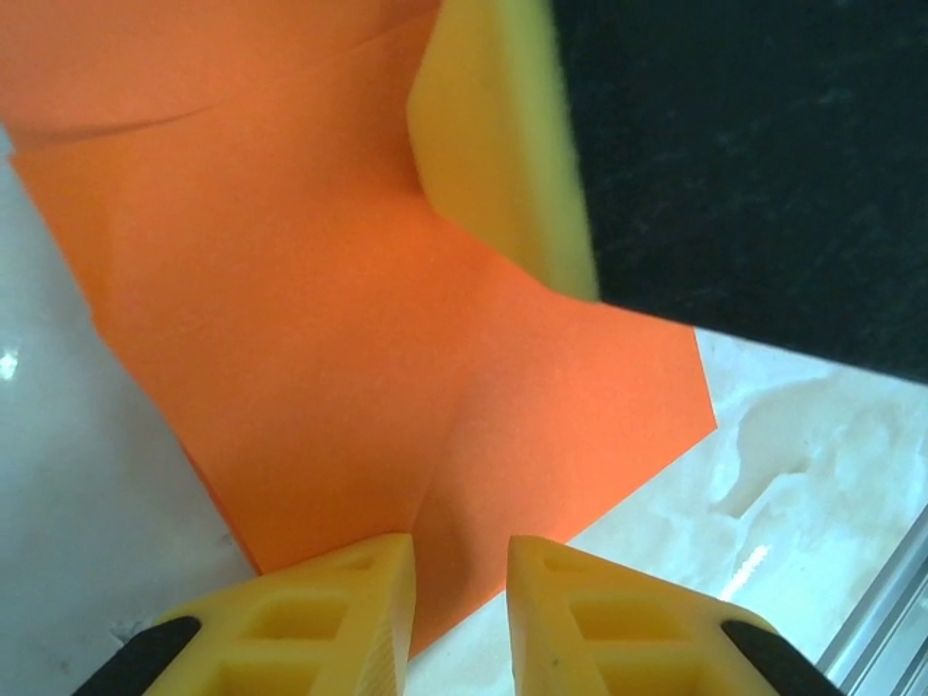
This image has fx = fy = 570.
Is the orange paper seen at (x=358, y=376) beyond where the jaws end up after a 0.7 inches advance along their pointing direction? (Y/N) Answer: N.
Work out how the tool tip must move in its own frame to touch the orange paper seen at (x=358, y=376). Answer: Left 0.6 inches / up 1.2 inches / forward 0.3 inches.
